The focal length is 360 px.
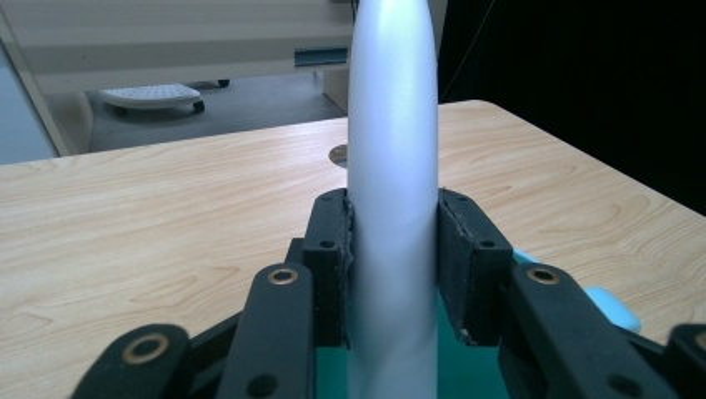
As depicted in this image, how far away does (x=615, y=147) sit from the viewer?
33.18 inches

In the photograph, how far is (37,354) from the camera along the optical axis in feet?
0.59

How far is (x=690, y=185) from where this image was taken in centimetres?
72.9

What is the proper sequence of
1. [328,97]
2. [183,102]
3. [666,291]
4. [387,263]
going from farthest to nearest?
[328,97], [183,102], [666,291], [387,263]

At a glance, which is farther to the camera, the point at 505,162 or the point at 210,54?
the point at 210,54

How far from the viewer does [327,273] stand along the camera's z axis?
0.07m

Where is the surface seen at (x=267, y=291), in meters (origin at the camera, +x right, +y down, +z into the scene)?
(-0.016, 0.017, 0.065)

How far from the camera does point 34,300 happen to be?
204 mm

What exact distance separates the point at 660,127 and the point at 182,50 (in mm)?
1295

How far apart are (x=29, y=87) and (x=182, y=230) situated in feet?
3.72

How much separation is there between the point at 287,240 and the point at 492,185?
196 mm

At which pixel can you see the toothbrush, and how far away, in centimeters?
(392, 192), 8.9 centimeters

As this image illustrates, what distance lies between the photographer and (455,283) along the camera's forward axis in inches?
3.24

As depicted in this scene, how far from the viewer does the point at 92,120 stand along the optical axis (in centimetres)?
158.3

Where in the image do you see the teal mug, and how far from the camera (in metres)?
(465, 366), 0.131 metres

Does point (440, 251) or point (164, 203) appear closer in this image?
point (440, 251)

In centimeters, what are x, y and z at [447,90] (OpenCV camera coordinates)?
(35.1, -41.0, 135.2)

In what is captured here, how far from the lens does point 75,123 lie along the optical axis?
133.5cm

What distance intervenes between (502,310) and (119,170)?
0.33 m
